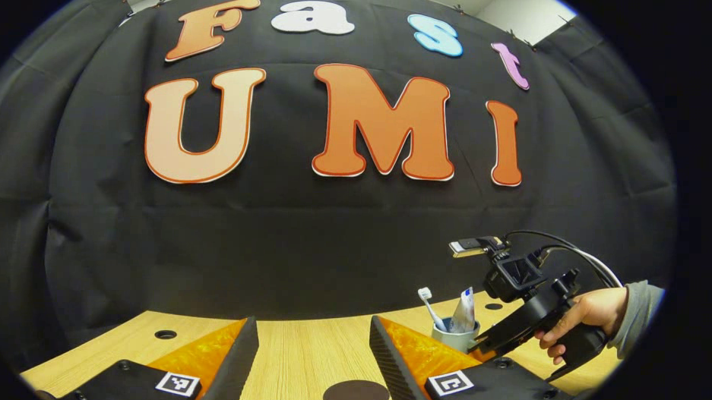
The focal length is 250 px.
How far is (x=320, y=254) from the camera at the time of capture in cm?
56.9

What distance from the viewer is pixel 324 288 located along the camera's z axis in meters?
0.584

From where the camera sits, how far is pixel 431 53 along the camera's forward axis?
603 mm

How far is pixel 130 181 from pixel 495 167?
3.451 ft

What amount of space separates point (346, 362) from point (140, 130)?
0.797 m

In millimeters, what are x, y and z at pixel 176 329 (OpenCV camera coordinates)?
(-441, 375, 405)

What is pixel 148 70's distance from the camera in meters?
0.397

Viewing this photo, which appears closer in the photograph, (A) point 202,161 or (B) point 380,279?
(A) point 202,161

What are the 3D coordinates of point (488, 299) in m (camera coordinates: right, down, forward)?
(0.475, 0.364, 0.679)

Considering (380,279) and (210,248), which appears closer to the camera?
(210,248)

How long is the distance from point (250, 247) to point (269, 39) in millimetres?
626

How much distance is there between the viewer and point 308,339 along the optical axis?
1.565 feet

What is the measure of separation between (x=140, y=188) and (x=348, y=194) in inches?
20.94

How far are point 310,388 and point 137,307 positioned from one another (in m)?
0.609

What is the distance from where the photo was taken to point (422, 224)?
24.91 inches

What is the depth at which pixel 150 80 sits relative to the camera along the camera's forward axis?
1.326 ft

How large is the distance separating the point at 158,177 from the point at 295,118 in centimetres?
37.5

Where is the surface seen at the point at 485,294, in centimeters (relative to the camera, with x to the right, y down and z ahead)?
(48.4, 36.2, 72.7)

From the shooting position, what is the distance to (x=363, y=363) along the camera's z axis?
37.9cm

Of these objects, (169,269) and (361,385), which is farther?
(169,269)

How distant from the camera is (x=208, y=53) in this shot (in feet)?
1.454
